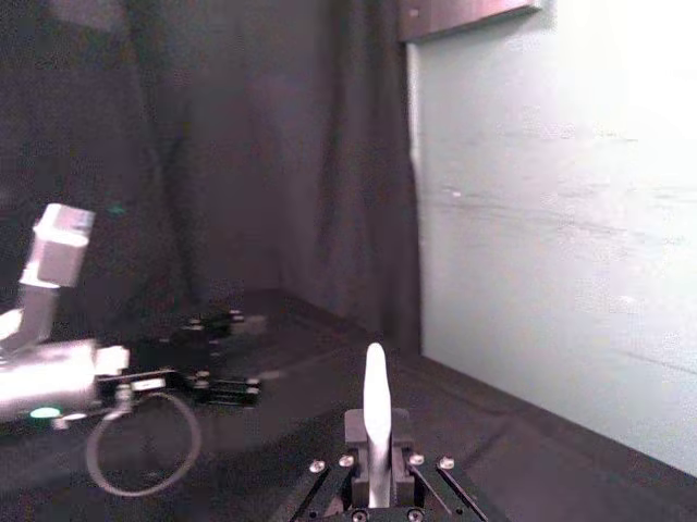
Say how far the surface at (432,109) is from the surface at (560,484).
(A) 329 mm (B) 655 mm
(B)
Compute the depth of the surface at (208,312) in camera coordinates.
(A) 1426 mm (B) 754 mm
(B)
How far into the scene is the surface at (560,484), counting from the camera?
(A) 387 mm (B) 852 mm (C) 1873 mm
(A)
